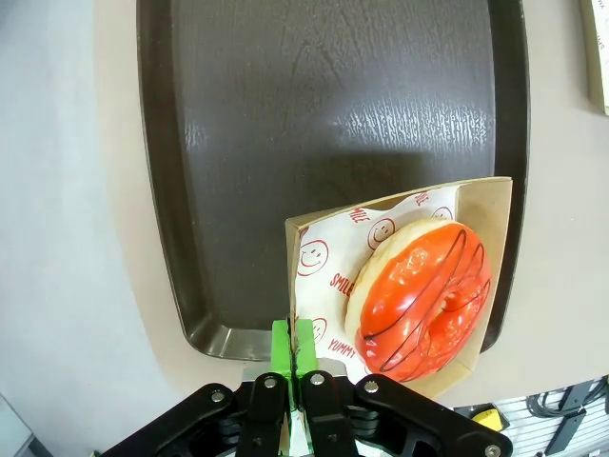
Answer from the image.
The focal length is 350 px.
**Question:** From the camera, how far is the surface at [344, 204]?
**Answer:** Approximately 26.1 centimetres.

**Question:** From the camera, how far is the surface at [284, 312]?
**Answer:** Approximately 30.3 centimetres.

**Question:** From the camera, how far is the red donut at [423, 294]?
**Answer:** Approximately 14.7 centimetres.

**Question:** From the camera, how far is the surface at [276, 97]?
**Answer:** Approximately 23.9 centimetres.

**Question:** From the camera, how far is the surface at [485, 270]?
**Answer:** Approximately 16.6 centimetres.

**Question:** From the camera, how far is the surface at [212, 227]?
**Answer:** Approximately 28.1 centimetres.

